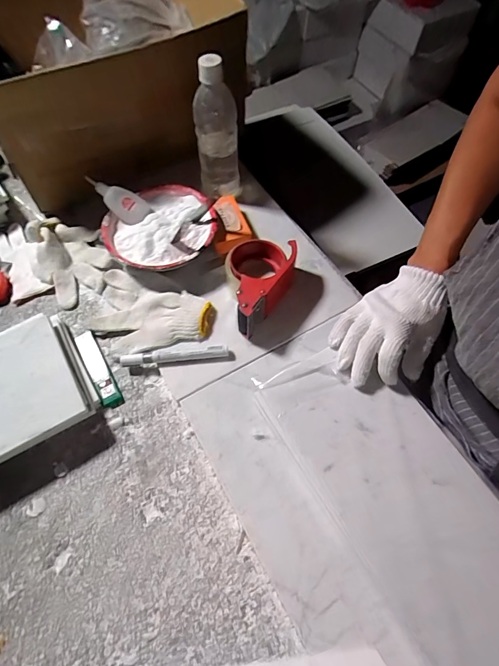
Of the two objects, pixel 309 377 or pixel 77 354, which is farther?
pixel 77 354

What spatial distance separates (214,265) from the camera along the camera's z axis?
0.599 metres

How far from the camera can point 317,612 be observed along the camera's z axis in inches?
15.23

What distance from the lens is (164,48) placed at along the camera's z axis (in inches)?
20.98

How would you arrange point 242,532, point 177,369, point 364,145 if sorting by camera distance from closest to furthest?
point 242,532 < point 177,369 < point 364,145

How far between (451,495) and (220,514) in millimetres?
253

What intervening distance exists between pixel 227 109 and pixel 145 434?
0.473 m

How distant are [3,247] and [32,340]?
235 mm

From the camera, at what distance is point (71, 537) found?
0.425m

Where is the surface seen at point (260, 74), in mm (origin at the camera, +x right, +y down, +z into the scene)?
(42, -981, 1426)

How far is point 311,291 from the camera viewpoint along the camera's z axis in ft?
1.866

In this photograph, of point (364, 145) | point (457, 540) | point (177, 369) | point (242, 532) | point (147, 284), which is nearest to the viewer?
point (457, 540)

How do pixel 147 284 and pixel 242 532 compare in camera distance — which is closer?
pixel 242 532

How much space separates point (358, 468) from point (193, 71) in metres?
0.636

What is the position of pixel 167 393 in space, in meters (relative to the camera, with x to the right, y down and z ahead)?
(-0.110, 0.082, 0.504)

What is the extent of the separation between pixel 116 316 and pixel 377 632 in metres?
0.487

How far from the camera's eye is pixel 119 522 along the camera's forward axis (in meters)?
0.433

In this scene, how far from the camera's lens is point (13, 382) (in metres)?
0.459

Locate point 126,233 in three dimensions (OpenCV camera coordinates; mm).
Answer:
(-189, -152, 578)

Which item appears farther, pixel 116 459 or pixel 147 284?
pixel 147 284

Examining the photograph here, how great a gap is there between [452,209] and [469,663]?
0.442m

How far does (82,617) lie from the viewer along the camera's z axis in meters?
0.391

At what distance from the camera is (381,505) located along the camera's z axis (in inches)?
15.28
